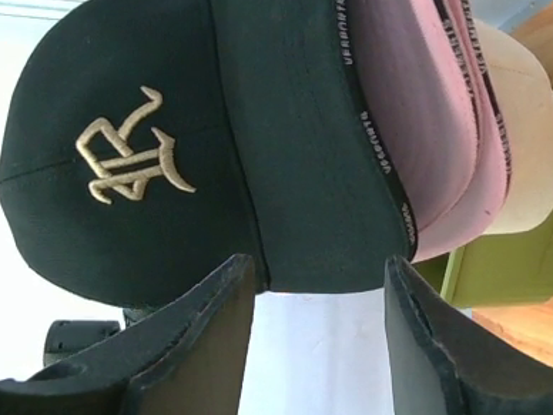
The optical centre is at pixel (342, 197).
so where's the pink hat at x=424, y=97 relative to the camera? x, y, z please, in metres, axes x forward, y right, z up. [0.179, 0.026, 0.032]
